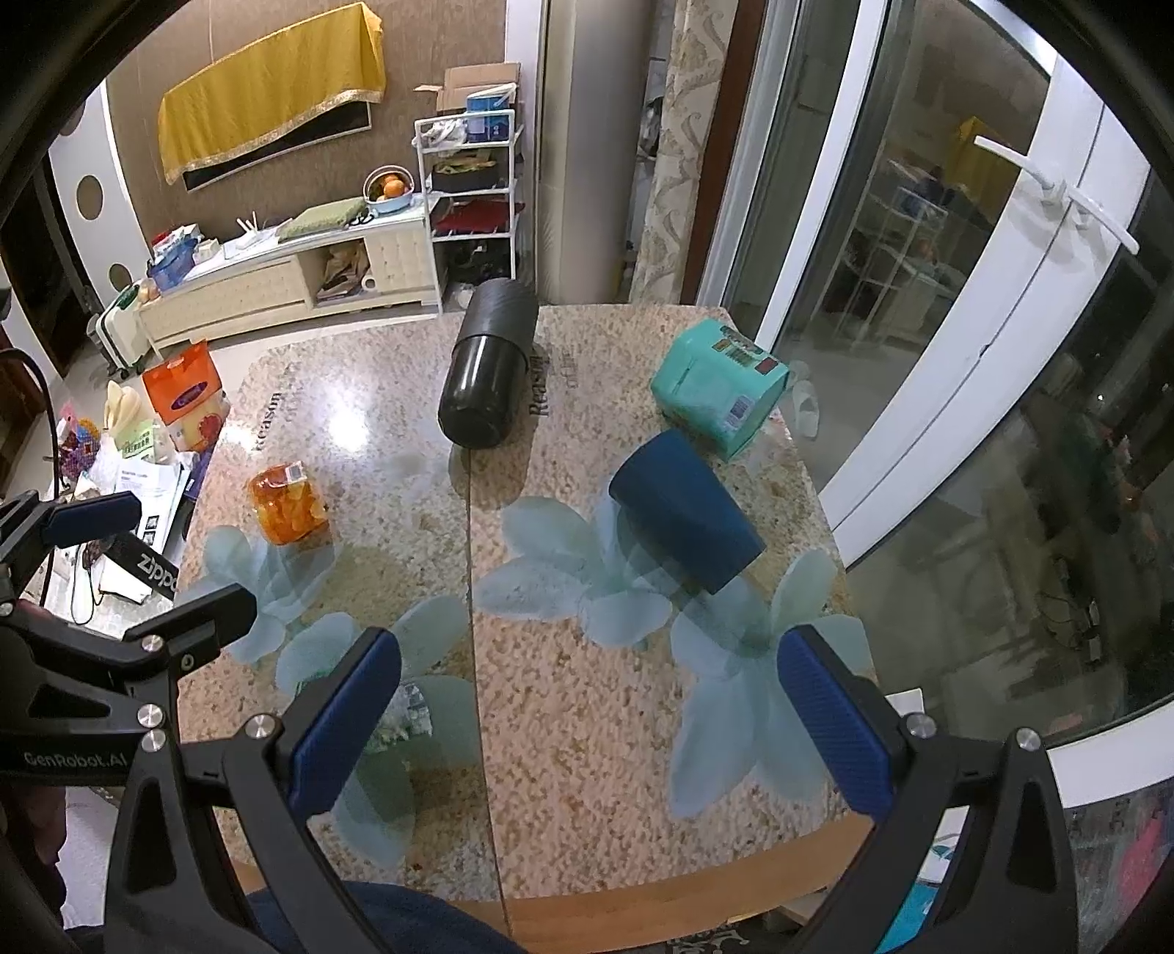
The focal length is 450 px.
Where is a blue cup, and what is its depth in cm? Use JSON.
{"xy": [683, 511], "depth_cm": 31.7}
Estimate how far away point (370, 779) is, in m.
0.251
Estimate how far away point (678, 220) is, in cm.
126.7
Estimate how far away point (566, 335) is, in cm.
49.8
